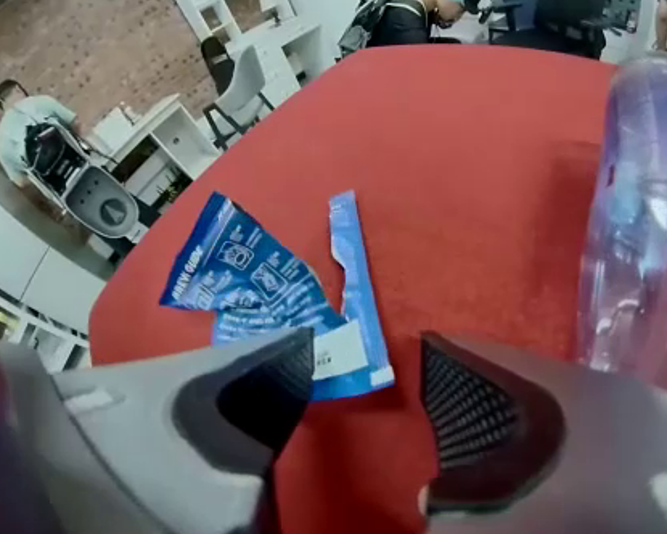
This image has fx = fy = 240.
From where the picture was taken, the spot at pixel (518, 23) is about 0.745 meters away.
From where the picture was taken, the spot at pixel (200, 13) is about 1.265 meters away.
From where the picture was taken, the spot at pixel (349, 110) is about 0.238 meters away.
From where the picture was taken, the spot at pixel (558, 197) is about 0.109 meters away.
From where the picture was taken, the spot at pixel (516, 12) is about 0.688 meters away.
